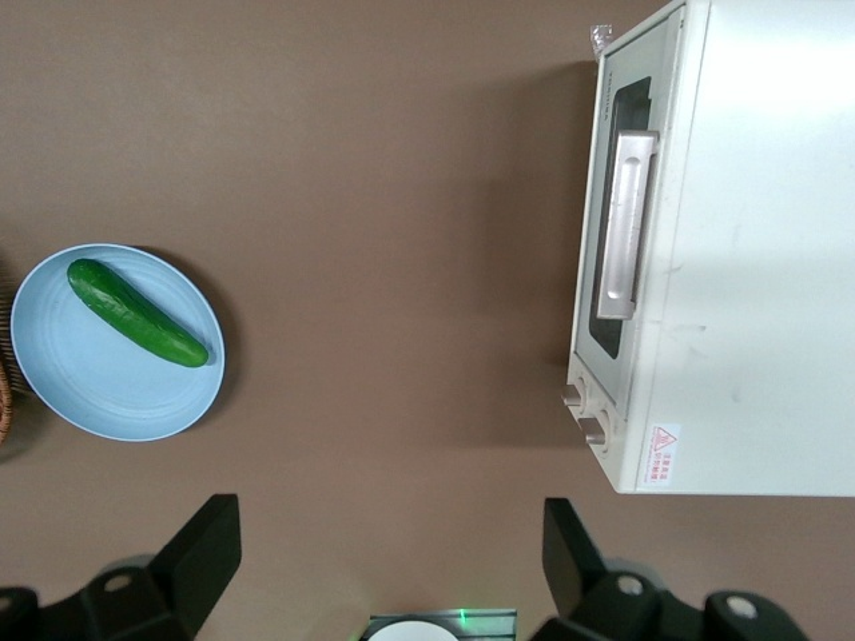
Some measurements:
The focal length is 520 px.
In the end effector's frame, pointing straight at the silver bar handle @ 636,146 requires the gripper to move up.
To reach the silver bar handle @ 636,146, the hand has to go right.
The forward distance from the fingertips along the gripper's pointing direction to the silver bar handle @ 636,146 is 214 millimetres.
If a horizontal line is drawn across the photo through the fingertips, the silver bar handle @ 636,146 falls above it.
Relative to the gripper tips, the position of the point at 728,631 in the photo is lower.
